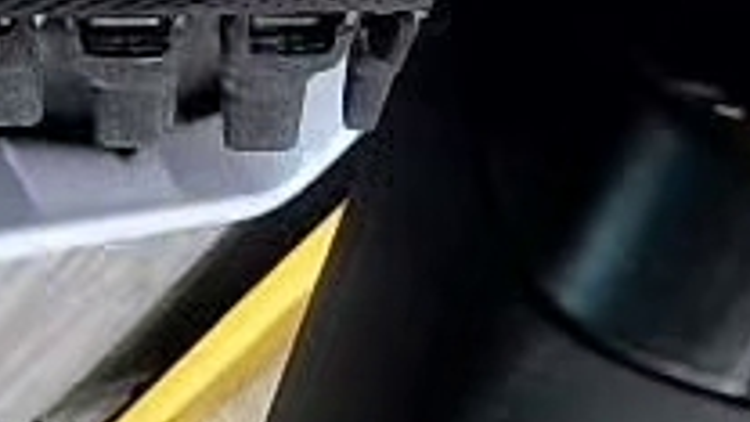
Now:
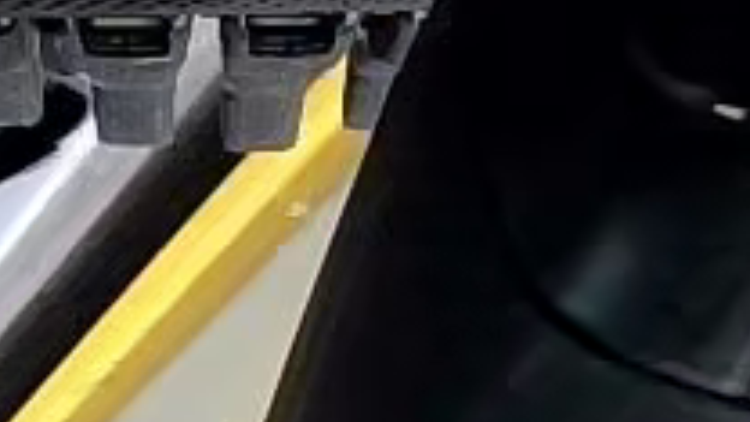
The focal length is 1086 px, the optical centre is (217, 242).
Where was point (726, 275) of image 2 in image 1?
on the gripper
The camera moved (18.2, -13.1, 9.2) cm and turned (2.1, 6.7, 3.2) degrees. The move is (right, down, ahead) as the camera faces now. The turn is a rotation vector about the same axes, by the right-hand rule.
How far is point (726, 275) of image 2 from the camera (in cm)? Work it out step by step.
In image 1: it moves with the camera, so can't triangulate
Depth by eye ≈ 5.2 cm
